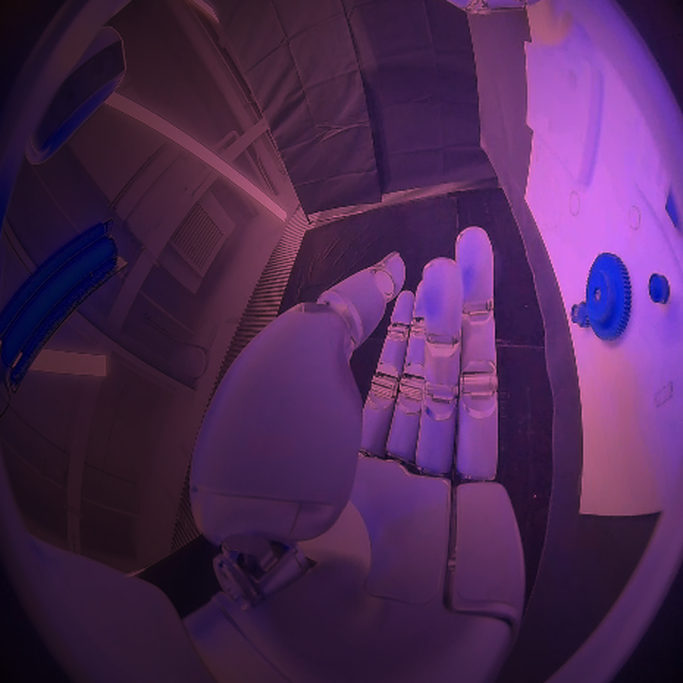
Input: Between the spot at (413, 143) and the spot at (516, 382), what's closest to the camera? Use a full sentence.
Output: When the spot at (413, 143) and the spot at (516, 382) are compared by distance to the camera, the closer is the spot at (516, 382).
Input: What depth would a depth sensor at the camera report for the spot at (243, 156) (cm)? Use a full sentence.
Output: The camera depth at the spot at (243, 156) is 176cm.
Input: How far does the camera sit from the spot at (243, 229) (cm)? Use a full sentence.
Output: The camera's distance to the spot at (243, 229) comes out to 188cm.
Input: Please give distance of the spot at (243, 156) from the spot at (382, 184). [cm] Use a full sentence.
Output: The spot at (243, 156) and the spot at (382, 184) sit about 181cm from each other.
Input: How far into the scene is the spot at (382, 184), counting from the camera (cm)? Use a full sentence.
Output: Measured from the camera, the spot at (382, 184) is 106cm away.
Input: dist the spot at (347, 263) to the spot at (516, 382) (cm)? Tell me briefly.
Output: Straight-line distance, the spot at (347, 263) to the spot at (516, 382): 94cm.
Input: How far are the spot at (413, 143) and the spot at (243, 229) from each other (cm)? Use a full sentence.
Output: The 3D distance between the spot at (413, 143) and the spot at (243, 229) comes to 179cm.
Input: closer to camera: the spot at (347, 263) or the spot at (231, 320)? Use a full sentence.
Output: The spot at (347, 263) and the spot at (231, 320) differ in depth, and the closer of them is the spot at (347, 263).
